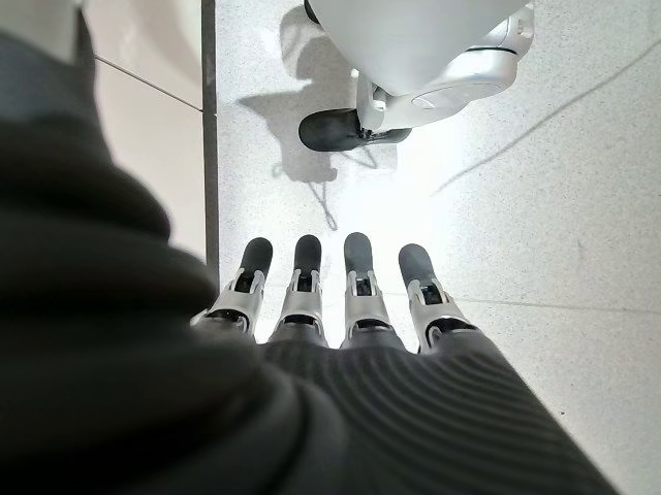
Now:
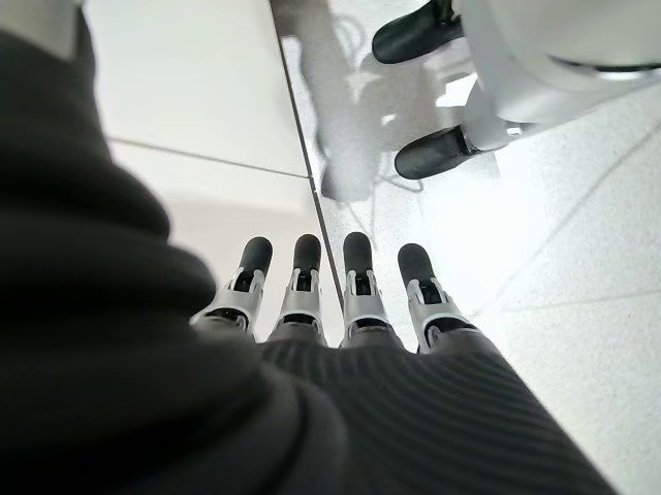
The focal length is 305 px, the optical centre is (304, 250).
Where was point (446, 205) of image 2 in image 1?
[335, 185]
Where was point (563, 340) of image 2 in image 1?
[396, 326]
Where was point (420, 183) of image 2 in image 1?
[319, 156]
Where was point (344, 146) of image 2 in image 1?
[257, 95]
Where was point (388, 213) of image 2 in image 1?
[283, 178]
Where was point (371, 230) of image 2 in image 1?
[263, 189]
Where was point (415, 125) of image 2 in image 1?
[328, 97]
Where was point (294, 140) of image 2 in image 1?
[195, 65]
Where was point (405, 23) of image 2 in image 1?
out of view
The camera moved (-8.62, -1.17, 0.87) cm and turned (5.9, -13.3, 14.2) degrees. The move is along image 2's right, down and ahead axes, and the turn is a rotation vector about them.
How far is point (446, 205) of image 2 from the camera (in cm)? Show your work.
In image 1: (335, 185)
Lens distortion: small
Without the rotation = (335, 185) rotated by (-5.9, 13.3, -14.2) degrees = (394, 200)
Disparity in x = 394 - 446 = -52 px
Pixels from centre = 394 - 304 = 90 px
Depth = (focal length × move right - pixels from centre × move ahead) / disparity = (305 × (-8.62) - 90 × 0.87) / (-52) = (-2629.1 - 78.3) / (-52) = -2707.4 / (-52) = 52.1 cm
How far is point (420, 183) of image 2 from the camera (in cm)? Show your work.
In image 1: (319, 156)
Lens distortion: small
Without the rotation = (319, 156) rotated by (-5.9, 13.3, -14.2) degrees = (370, 177)
Disparity in x = 370 - 420 = -50 px
Pixels from centre = 370 - 304 = 66 px
Depth = (focal length × move right - pixels from centre × move ahead) / disparity = (305 × (-8.62) - 66 × 0.87) / (-50) = (-2629.1 - 57.42) / (-50) = -2686.52 / (-50) = 53.7 cm
